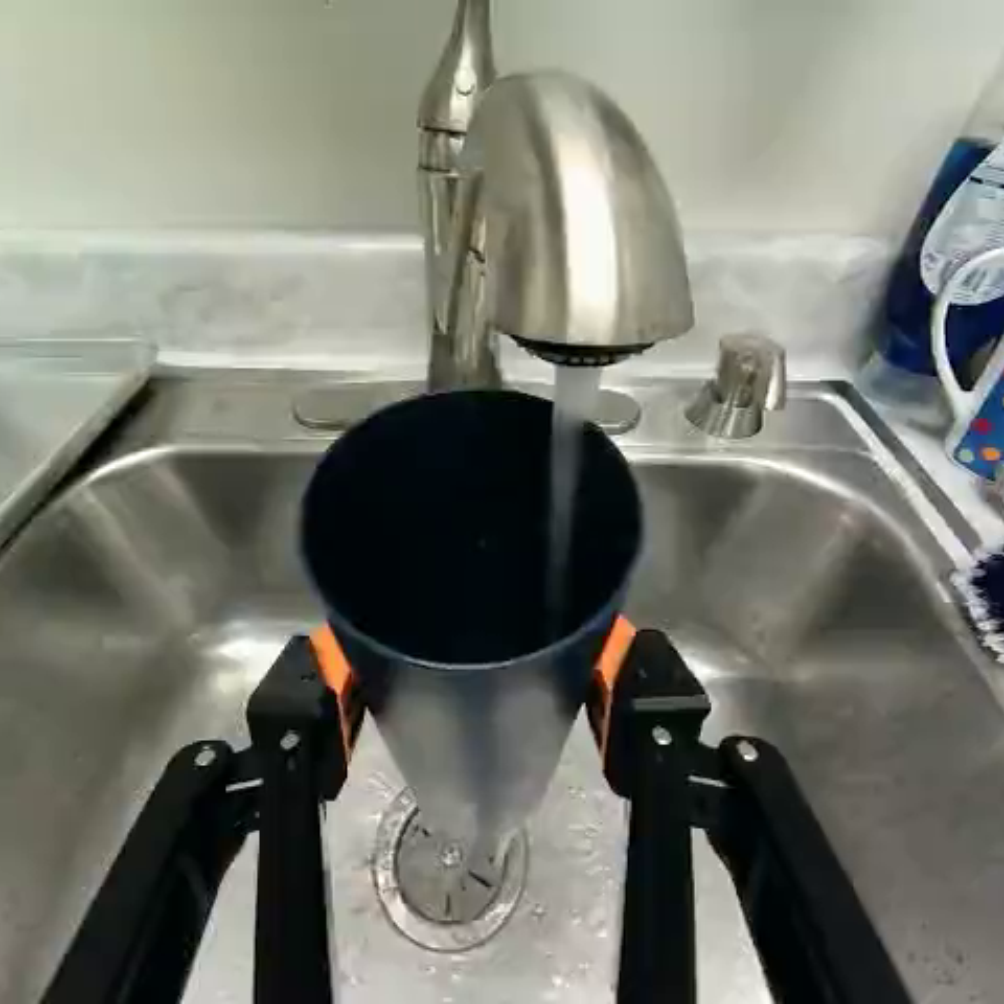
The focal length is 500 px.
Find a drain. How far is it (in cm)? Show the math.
Pixel: (448, 898)
Endpoints: (375, 852), (516, 905)
Apparent span = √((516 − 375)² + (905 − 852)²) = 151 px
Real span ≈ 10.9 cm
Depth = focal length × real span ÷ apparent span = 500 × 10.9 ÷ 151 = 36.1 cm
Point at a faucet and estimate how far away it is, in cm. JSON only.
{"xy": [546, 210], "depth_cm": 11.5}
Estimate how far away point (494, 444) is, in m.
0.16
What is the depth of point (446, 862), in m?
0.37
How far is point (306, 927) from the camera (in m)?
0.09
